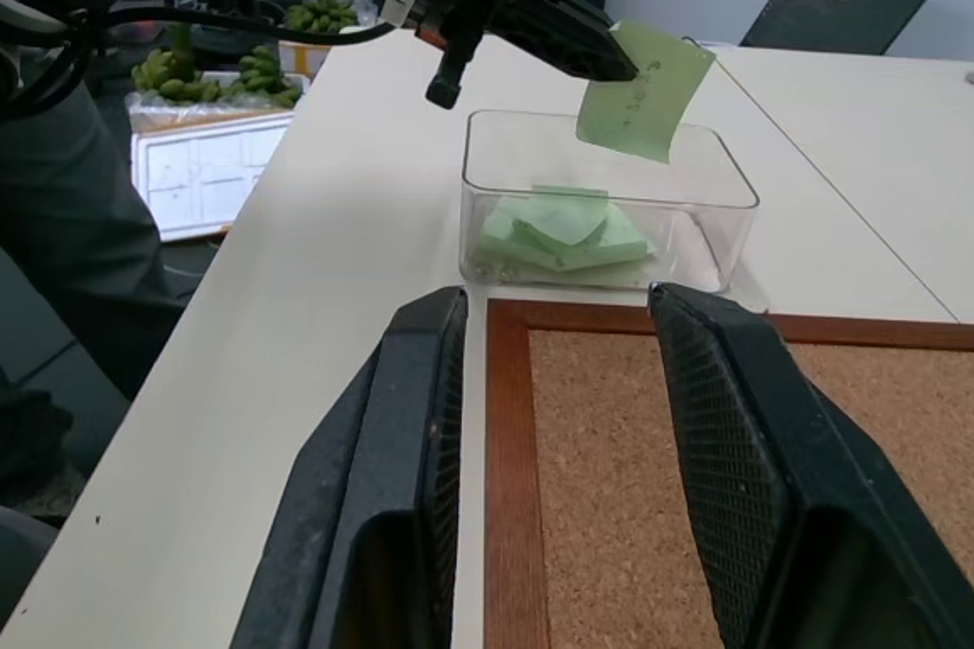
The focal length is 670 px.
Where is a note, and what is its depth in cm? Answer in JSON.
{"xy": [641, 90], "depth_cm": 31.0}
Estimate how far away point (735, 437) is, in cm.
6.7
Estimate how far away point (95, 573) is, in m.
0.20
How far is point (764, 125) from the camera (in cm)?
54.9
